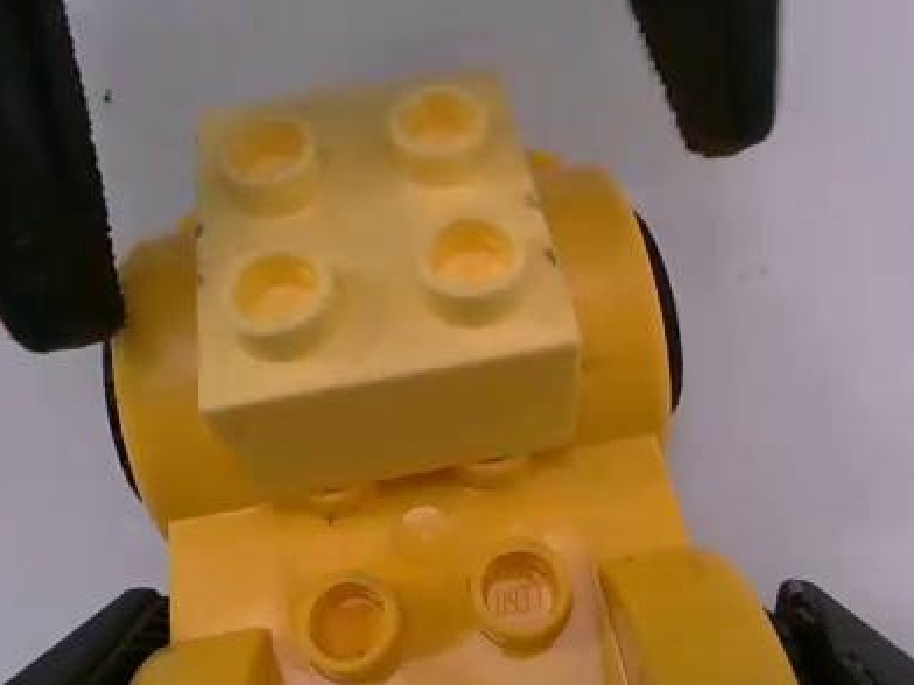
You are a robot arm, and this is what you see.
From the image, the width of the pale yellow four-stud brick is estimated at 32 millimeters.
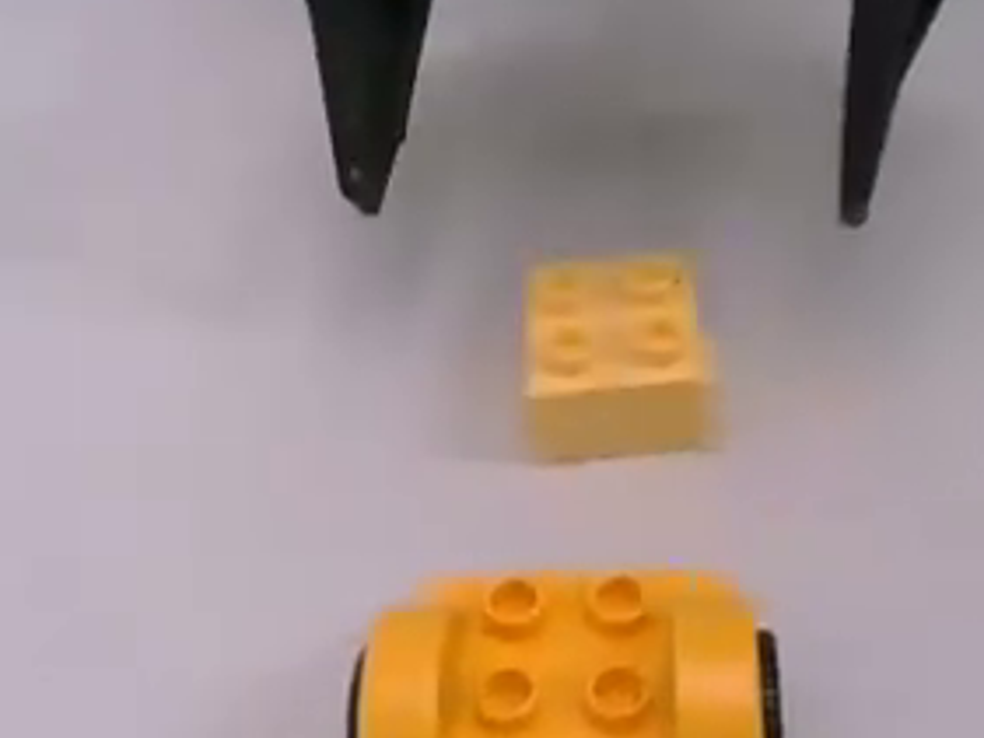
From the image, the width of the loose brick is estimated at 34 millimeters.
